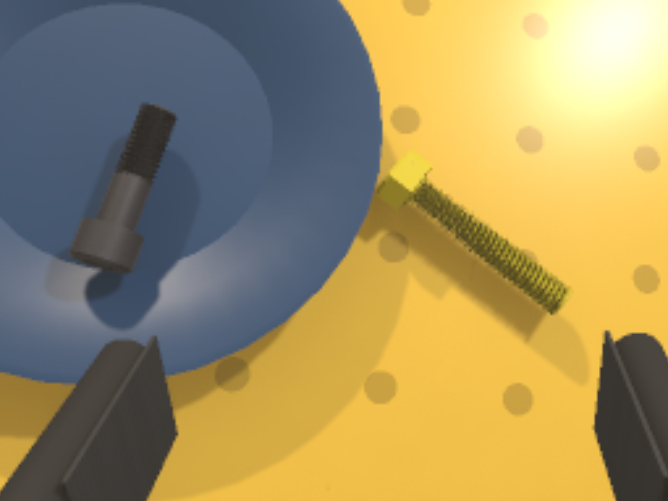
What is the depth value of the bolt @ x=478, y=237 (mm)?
The depth is 240mm.
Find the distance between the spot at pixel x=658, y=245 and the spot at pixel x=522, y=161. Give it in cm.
About 6.2cm apart.
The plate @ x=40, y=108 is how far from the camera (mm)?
Looks like 247mm.
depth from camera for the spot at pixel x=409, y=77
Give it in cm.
26.5cm from the camera.
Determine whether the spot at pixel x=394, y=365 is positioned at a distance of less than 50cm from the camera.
yes
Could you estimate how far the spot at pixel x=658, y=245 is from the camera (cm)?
25.9cm from the camera.
